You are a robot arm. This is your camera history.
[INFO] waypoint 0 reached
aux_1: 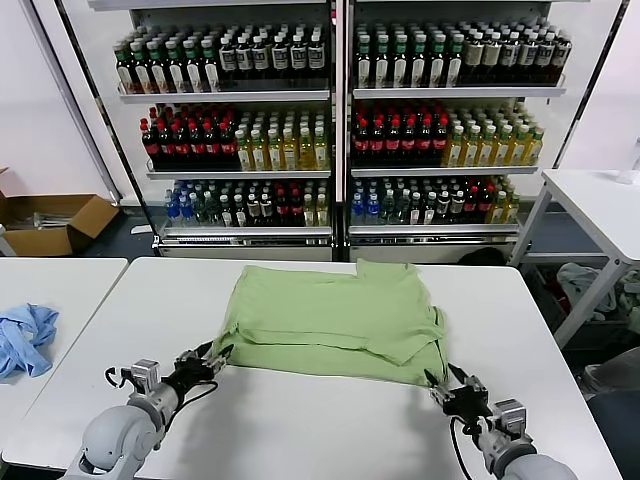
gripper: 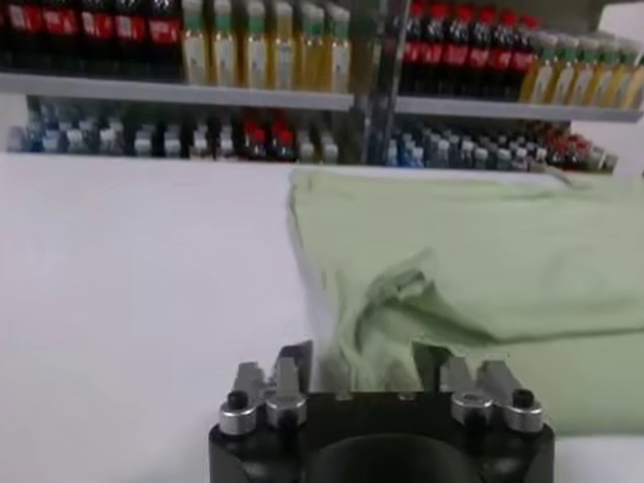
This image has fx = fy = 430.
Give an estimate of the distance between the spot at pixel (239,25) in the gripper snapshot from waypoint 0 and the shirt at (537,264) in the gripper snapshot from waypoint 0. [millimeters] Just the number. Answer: 979
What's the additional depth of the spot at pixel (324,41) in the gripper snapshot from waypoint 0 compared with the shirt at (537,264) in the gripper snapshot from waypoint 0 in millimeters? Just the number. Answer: 762
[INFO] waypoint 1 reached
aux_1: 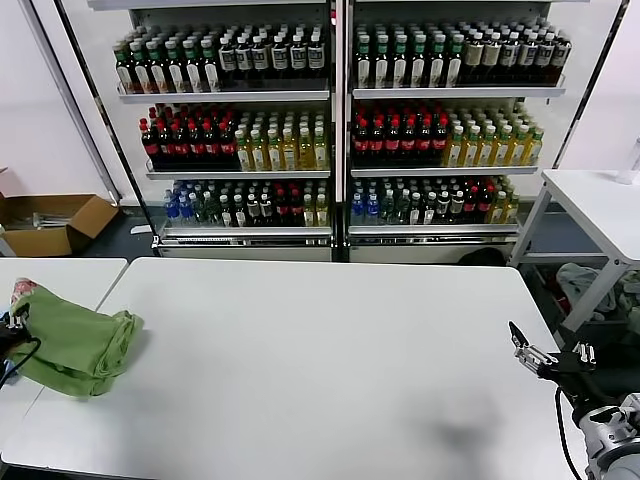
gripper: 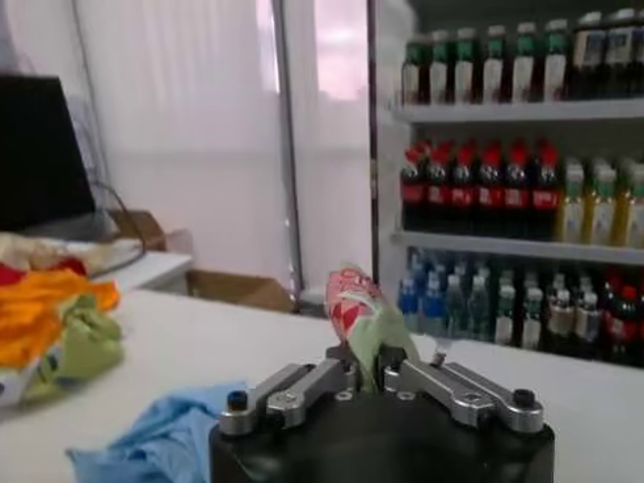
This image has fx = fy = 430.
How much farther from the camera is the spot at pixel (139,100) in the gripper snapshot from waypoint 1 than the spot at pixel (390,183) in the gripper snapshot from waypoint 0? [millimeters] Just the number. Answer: 1819
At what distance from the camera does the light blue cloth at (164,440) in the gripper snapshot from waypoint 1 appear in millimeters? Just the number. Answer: 371
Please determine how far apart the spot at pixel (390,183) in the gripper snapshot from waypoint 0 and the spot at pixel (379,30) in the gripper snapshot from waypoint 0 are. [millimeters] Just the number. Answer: 701
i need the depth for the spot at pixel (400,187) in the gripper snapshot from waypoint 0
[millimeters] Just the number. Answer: 461
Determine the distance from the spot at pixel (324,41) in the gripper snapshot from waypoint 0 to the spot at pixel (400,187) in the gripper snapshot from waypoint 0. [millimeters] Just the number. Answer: 797
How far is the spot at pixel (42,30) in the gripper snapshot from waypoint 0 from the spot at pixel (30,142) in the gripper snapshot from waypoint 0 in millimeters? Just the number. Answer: 269
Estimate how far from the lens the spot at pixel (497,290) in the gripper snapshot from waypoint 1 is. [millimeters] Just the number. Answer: 1273
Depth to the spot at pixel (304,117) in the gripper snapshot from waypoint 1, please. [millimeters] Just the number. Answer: 1969
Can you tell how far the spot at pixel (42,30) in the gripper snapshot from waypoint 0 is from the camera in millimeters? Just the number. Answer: 976
